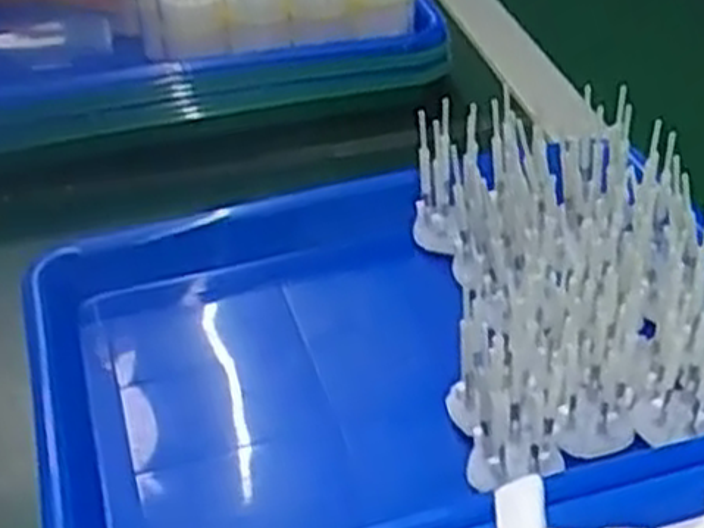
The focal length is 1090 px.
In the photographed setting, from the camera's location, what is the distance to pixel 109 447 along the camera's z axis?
0.504 meters

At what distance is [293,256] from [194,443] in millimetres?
134

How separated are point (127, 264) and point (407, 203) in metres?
0.152

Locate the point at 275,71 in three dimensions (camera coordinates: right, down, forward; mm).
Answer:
(-46, -117, 688)

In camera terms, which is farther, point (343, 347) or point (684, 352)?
point (343, 347)

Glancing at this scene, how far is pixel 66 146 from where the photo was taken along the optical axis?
69.7 cm

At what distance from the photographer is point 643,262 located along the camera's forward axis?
0.516 meters

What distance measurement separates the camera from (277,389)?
51.3 cm

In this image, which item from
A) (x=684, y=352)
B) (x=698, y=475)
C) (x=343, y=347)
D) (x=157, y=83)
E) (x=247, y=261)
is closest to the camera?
(x=698, y=475)

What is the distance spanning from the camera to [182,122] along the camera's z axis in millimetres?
700

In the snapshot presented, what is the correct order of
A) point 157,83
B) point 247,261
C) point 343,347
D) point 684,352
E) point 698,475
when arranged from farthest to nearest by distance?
1. point 157,83
2. point 247,261
3. point 343,347
4. point 684,352
5. point 698,475

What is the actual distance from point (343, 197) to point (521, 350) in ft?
0.552

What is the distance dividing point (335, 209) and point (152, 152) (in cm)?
16.0

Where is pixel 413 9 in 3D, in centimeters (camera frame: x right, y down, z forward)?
(4.1, -16.4, 72.3)

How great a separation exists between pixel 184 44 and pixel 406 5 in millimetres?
144

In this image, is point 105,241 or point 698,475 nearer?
point 698,475

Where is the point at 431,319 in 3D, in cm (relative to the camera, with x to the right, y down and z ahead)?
(4.0, 2.8, 55.2)

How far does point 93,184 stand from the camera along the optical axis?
27.07 inches

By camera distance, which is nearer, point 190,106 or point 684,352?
point 684,352

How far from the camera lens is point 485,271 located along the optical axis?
52.5 cm

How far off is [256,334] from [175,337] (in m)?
0.040

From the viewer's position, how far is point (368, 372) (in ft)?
1.700

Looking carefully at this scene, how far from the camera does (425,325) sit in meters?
0.548
